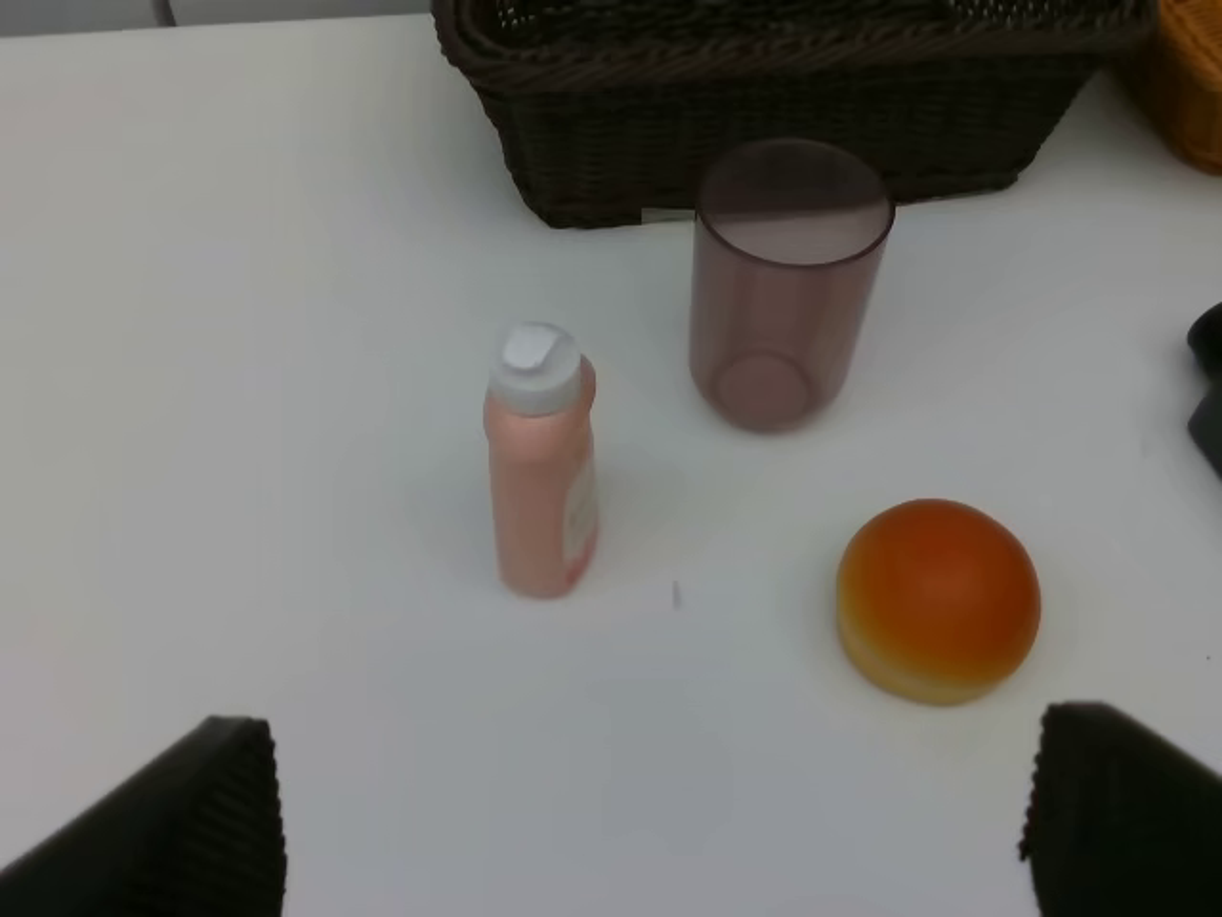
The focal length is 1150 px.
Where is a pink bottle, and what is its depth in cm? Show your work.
Location: (543, 470)
Edge pixels: (488, 462), (591, 459)
Size in pixels = √((591 - 488)² + (462 - 459)²) = 103 px
True size ≈ 3.3 cm
Depth = focal length × true size / size in pixels = 1150 × 3.3 / 103 = 36.8 cm
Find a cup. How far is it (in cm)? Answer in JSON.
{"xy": [783, 287], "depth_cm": 38.6}
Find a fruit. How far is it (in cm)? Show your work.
Location: (940, 598)
Edge pixels: (839, 570), (1035, 635)
Size in pixels = √((1035 - 839)² + (635 - 570)²) = 206 px
True size ≈ 6.5 cm
Depth = focal length × true size / size in pixels = 1150 × 6.5 / 206 = 36.3 cm
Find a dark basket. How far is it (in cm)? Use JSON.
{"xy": [764, 115], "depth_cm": 48.3}
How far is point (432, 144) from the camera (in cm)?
56.5
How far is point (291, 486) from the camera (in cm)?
44.4
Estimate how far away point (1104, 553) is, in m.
0.436
